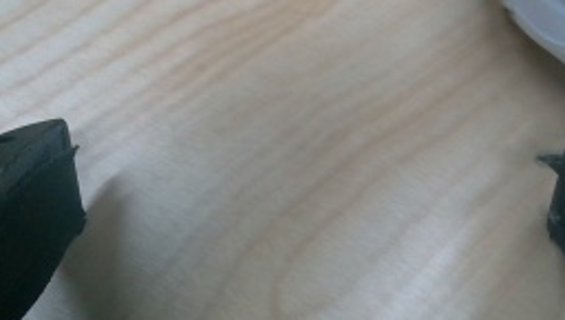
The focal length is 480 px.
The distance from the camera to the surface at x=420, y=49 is 113 millimetres.
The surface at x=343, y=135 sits 106 millimetres from the camera.
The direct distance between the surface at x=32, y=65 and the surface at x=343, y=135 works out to 76 millimetres.
